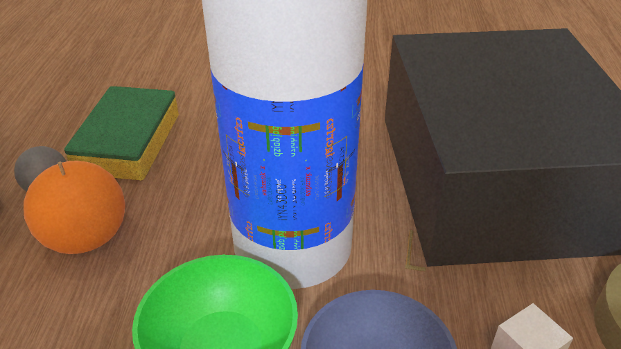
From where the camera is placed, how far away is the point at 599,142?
386mm

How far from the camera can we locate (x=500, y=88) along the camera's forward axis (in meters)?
0.437

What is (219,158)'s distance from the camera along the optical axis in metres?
0.517

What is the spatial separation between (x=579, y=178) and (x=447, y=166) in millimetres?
87

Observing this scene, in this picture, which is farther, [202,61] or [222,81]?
[202,61]

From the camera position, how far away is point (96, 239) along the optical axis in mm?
411

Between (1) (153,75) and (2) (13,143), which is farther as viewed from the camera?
(1) (153,75)

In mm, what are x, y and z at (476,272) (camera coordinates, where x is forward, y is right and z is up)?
(419, 118, -70)

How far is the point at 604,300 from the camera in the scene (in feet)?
1.228

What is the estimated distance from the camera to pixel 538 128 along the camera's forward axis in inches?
15.69

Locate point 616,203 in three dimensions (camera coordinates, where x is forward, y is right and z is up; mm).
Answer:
(394, 204, -20)

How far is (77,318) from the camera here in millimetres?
390

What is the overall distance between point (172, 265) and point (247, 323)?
78 millimetres

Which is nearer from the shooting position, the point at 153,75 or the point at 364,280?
the point at 364,280

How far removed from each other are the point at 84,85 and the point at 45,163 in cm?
17.3

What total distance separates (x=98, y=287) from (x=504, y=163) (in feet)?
0.935

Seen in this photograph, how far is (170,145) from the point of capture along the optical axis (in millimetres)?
530

